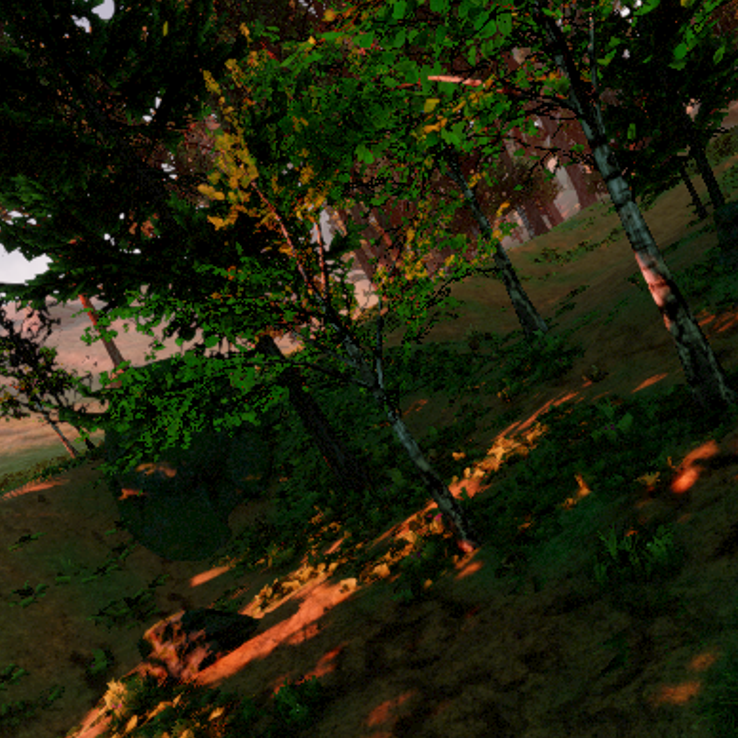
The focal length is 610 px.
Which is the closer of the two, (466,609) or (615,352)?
(466,609)

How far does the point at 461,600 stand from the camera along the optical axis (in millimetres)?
6121

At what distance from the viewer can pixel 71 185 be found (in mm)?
12245

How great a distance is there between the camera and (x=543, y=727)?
3.90 meters

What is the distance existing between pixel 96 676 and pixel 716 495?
37.1 feet

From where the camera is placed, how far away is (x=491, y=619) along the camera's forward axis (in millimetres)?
5486

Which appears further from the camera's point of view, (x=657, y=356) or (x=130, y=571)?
(x=130, y=571)

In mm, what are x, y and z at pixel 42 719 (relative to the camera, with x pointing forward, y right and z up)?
(10377, -5734, -6217)

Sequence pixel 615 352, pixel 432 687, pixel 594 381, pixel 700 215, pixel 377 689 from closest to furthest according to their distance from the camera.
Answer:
1. pixel 432 687
2. pixel 377 689
3. pixel 594 381
4. pixel 615 352
5. pixel 700 215

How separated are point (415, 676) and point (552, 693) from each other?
156cm

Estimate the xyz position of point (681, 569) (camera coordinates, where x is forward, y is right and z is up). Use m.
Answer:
(4.50, 2.52, -1.61)

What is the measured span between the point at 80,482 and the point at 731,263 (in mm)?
16643

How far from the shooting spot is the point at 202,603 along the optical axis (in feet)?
40.8

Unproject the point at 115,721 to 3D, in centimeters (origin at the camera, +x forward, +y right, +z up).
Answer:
(667, -290, -406)

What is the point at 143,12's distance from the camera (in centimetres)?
1283

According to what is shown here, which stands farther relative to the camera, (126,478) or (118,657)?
(126,478)

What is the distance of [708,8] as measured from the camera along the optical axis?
588 centimetres

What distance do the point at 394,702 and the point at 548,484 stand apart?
3422 millimetres

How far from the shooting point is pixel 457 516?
701 cm

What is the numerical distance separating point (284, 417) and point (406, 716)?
43.7ft

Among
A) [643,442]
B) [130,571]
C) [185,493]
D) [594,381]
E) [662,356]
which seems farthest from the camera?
[185,493]

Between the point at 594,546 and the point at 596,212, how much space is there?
30850mm

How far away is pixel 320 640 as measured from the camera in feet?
22.3
